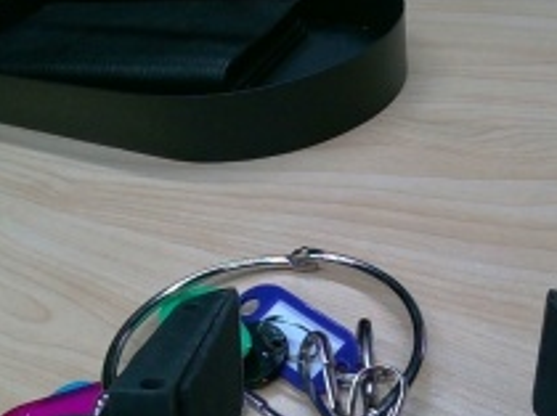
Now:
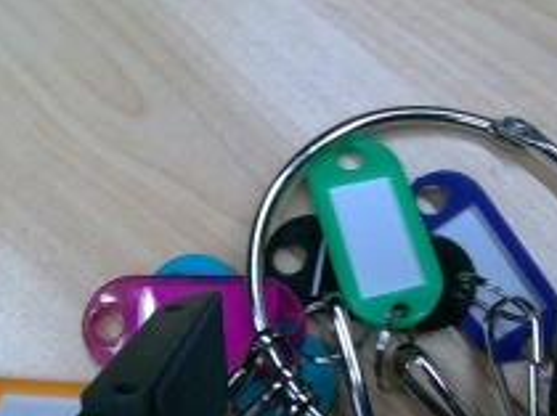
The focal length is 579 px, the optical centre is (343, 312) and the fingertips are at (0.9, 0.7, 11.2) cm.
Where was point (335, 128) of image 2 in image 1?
[175, 284]
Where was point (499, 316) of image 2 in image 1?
[307, 357]
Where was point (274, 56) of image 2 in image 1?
[141, 269]
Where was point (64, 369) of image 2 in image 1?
out of view
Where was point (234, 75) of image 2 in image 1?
[113, 284]
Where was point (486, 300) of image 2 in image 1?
[296, 351]
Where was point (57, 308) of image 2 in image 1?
out of view
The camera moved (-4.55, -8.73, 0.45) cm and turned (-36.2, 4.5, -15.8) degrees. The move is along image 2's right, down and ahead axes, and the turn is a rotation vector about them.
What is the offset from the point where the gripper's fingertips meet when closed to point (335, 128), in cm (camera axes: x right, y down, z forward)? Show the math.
In image 1: (175, 284)
Lens distortion: small
Corrected for the turn = (175, 284) rotated by (36.2, -4.5, 15.8) degrees = (142, -239)
Shift in y = -239 − 128 = -367 px
Pixels from centre = -239 − 312 = -551 px
Depth = (focal length × move down − pixels from centre × move ahead) ÷ shift = (579 × (-8.73) − (-551) × 0.45) ÷ (-367) = (-5054.67 − (-247.95)) ÷ (-367) = -4806.72 ÷ (-367) = 13.1 cm
Right of the camera = (x − centre x) × depth ÷ focal length = (335 − 343) × 13.1 ÷ 579 = -0.2 cm
Down from the camera = (y − centre y) × depth ÷ focal length = (128 − 312) × 13.1 ÷ 579 = -4.2 cm
Offset = (right, down, depth) − fingertips = (-0.2, -4.2, 13.1) − (0.9, 0.7, 11.2) = (-1.1, -4.9, 1.9) cm
Between the fingers? no
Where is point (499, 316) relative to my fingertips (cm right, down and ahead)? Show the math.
In image 1: (307, 357)
Lens distortion: small
Corrected for the turn = (307, 357) rotated by (36.2, -4.5, 15.8) degrees = (295, -65)
Shift in y = -65 − 316 = -381 px
Pixels from centre = -65 − 312 = -377 px
Depth = (focal length × move down − pixels from centre × move ahead) ÷ shift = (579 × (-8.73) − (-377) × 0.45) ÷ (-381) = (-5054.67 − (-169.65)) ÷ (-381) = -4885.02 ÷ (-381) = 12.8 cm
Right of the camera = (x − centre x) × depth ÷ focal length = (499 − 343) × 12.8 ÷ 579 = 3.4 cm
Down from the camera = (y − centre y) × depth ÷ focal length = (316 − 312) × 12.8 ÷ 579 = 0.1 cm
Offset = (right, down, depth) − fingertips = (3.4, 0.1, 12.8) − (0.9, 0.7, 11.2) = (2.5, -0.6, 1.6) cm
Between the fingers? no
